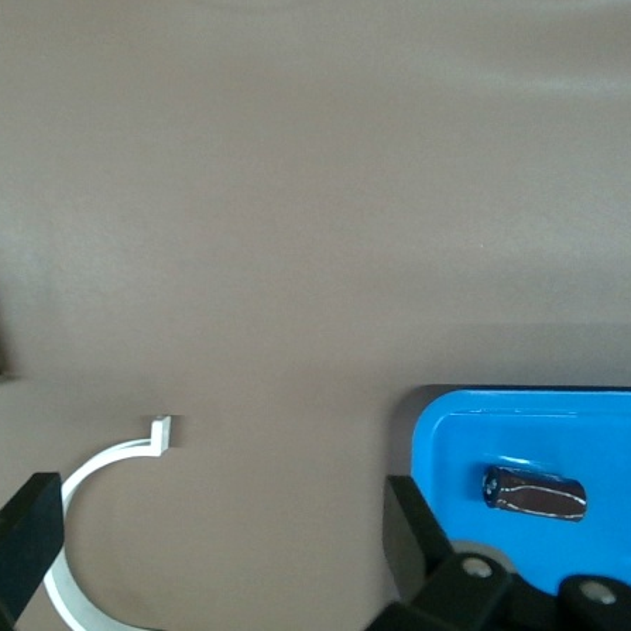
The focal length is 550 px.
(1) Estimate the dark brown electrolytic capacitor near (517, 490)'s real width, not how big it looks in the image. Answer in centimetres.
Solution: Just about 2.9 centimeters.
(2) Depth to the dark brown electrolytic capacitor near (517, 490), please. Answer in centimetres.
Solution: Roughly 38.0 centimeters from the viewpoint.
